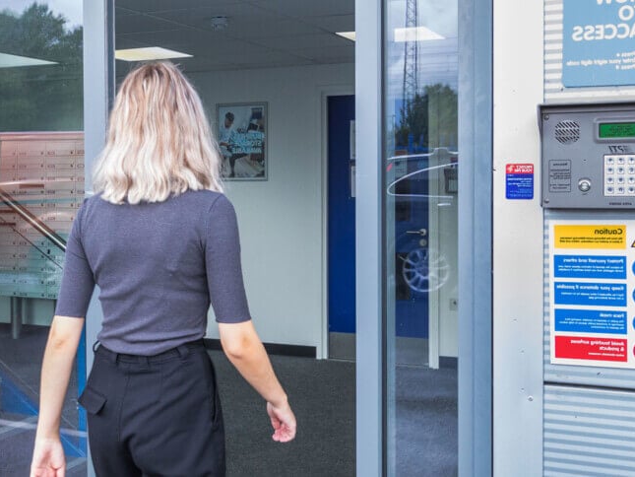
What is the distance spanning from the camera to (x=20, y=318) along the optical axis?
3201 mm

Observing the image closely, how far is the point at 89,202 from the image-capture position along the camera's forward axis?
1.86 m

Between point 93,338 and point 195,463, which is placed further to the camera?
point 93,338

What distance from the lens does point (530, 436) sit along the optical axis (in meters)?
2.16

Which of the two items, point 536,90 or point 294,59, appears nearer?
point 536,90

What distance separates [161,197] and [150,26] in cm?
444

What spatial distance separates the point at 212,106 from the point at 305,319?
2.20 m

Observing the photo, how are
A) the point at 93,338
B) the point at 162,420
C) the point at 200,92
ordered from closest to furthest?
the point at 162,420
the point at 93,338
the point at 200,92

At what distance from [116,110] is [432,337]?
112cm

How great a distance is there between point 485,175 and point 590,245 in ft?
1.15

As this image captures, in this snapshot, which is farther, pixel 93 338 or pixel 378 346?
pixel 93 338

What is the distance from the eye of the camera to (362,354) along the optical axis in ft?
7.94

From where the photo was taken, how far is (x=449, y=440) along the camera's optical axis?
2365 millimetres

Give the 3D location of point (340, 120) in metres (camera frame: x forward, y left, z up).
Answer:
(7.17, -0.20, 1.04)

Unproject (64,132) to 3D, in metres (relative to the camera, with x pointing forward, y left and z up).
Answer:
(3.03, 0.95, 0.40)

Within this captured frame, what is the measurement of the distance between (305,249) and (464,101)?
16.5ft

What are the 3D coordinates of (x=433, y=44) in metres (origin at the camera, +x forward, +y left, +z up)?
(2.35, -0.34, 0.56)

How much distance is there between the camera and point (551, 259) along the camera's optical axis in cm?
211

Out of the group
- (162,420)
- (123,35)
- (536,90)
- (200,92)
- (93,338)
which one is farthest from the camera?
(200,92)

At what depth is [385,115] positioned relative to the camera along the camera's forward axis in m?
2.40

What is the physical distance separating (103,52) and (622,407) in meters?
2.00

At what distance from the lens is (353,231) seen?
23.2ft

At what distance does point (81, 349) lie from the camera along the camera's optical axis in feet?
9.91
